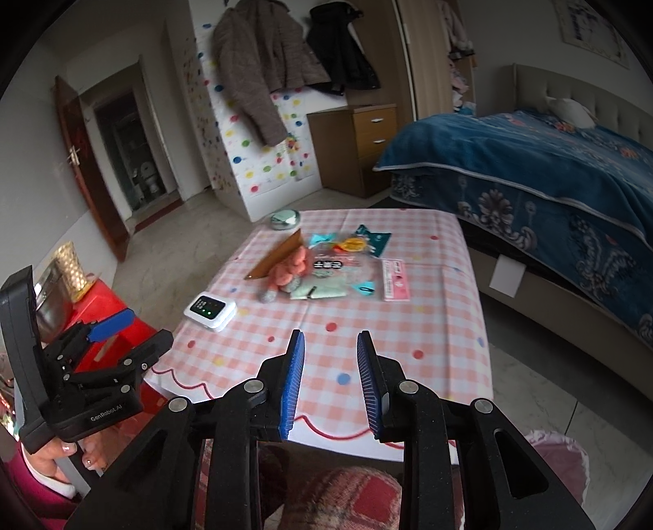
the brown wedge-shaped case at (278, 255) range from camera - 44.1 cm
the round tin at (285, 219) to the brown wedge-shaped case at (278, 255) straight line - 12.3 cm
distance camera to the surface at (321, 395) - 24.8 cm
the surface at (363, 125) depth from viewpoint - 125.6 cm
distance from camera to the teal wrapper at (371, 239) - 42.5 cm
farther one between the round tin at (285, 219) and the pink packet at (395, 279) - The round tin
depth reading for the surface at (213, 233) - 163.2 cm
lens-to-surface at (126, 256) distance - 181.7 cm
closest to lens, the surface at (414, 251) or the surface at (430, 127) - The surface at (414, 251)
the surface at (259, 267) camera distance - 43.2 cm
